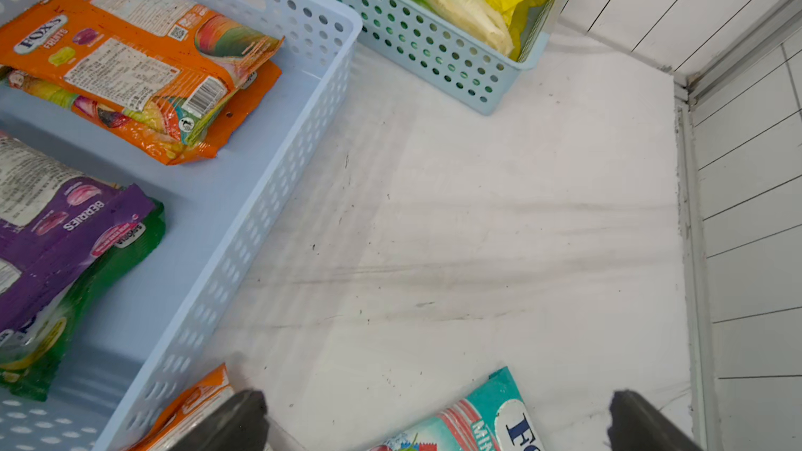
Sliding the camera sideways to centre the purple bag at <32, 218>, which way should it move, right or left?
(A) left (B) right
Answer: A
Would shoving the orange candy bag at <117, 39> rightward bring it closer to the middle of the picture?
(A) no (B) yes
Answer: B
